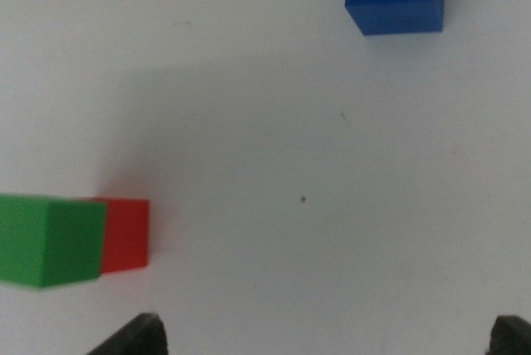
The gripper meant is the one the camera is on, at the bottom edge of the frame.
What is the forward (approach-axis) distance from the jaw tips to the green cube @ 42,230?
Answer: 6.0 inches
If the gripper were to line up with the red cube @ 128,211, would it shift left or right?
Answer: Left
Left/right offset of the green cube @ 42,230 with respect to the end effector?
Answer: 5.5 inches to the left
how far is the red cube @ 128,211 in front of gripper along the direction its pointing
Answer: 9.1 inches
